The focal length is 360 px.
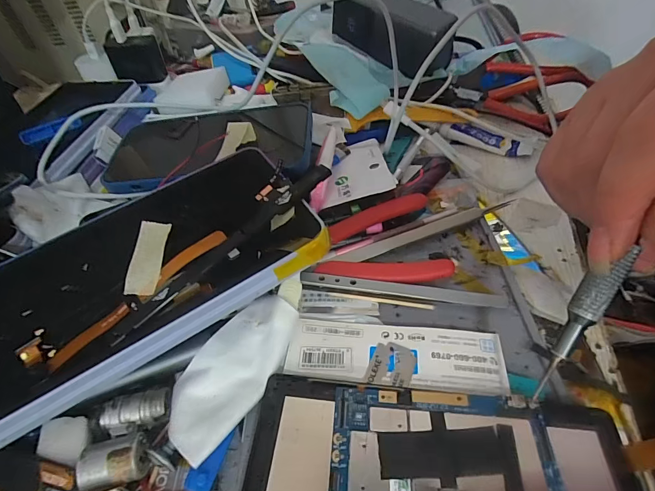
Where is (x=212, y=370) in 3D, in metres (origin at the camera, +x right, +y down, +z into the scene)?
(-0.061, 0.066, 0.187)

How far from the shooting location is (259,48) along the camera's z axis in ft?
1.65

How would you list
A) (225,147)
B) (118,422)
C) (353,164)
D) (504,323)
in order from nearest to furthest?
(118,422) < (504,323) < (225,147) < (353,164)

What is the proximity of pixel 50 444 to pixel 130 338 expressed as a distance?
66 mm

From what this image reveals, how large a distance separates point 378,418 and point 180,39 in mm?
632

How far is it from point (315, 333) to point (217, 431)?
2.77 inches

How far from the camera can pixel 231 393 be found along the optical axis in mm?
184

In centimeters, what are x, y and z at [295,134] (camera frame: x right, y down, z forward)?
(-2.9, -9.9, 32.3)

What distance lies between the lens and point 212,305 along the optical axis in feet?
0.56

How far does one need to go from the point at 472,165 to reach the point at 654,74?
184mm

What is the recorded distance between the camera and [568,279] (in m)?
0.24

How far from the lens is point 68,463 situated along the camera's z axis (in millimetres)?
162

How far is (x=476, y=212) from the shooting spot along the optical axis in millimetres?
261

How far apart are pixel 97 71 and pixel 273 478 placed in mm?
451

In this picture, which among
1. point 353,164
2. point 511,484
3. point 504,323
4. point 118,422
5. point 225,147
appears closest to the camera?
point 511,484

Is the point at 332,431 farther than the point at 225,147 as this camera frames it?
No

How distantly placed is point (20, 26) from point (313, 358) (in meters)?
0.56

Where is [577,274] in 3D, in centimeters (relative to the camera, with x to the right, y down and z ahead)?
(16.3, 1.9, 24.1)

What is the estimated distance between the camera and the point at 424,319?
22.0 centimetres

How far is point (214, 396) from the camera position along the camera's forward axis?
7.15 inches

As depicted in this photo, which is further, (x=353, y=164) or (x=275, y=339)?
(x=353, y=164)

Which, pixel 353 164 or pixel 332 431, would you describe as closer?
pixel 332 431

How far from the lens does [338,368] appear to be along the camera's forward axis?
0.19m
